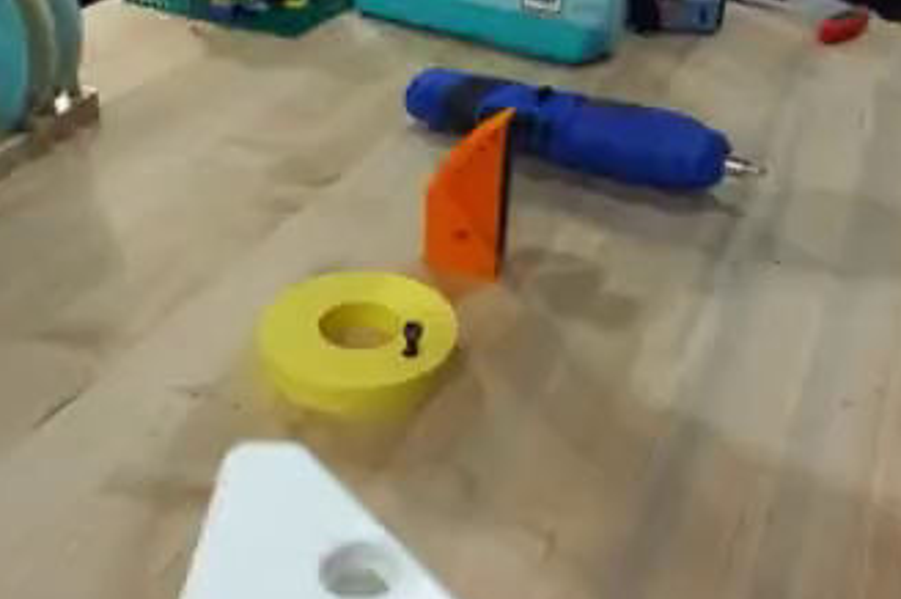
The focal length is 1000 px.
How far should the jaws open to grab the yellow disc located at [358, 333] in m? approx. 0.085 meters
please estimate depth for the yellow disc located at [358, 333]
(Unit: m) approx. 0.468 meters
